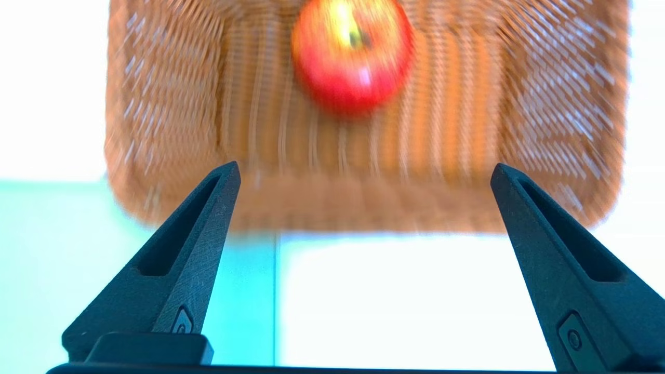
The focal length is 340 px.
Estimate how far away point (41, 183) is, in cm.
27.9
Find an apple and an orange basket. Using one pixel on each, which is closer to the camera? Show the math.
Apple: pixel (351, 34), depth ≈ 20.5 cm
Orange basket: pixel (511, 99), depth ≈ 27.1 cm
Compare the depths: 20.5 < 27.1
Answer: apple
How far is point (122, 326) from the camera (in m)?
0.06
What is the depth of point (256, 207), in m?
0.22
